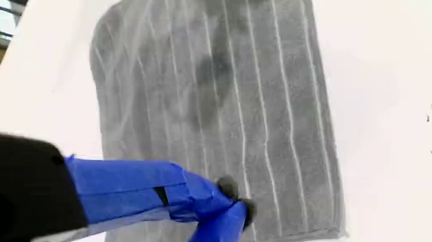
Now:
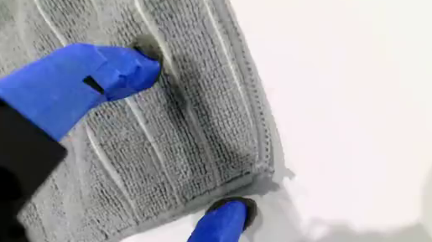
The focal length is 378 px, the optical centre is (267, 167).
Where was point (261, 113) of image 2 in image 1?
[337, 177]
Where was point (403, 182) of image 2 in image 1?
[412, 227]
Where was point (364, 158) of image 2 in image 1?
[391, 210]
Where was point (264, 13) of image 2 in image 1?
[348, 127]
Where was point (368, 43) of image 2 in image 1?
[401, 151]
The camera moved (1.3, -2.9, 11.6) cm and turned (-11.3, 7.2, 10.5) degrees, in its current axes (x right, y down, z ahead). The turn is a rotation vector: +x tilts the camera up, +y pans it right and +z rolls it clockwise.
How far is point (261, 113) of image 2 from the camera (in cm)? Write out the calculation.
In image 1: (337, 177)
Lens distortion: small
With the camera's turn undone = (337, 177) rotated by (11.3, -7.2, -10.5) degrees = (283, 94)
Shift in x = 283 - 261 = 22 px
Pixels from centre = 283 - 267 = 16 px
Depth = (focal length × move right - pixels from centre × move ahead) / shift = (378 × 1.3 - 16 × 11.6) / 22 = (491.4 - 185.6) / 22 = 305.8 / 22 = 13.9 cm
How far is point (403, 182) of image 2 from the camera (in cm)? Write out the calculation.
In image 1: (412, 227)
Lens distortion: small
With the camera's turn undone = (412, 227) rotated by (11.3, -7.2, -10.5) degrees = (361, 129)
Shift in y = 129 - 182 = -53 px
Pixels from centre = 129 - 167 = -38 px
Depth = (focal length × move down - pixels from centre × move ahead) / shift = (378 × (-2.9) - (-38) × 11.6) / (-53) = (-1096.2 - (-440.8)) / (-53) = -655.4 / (-53) = 12.4 cm
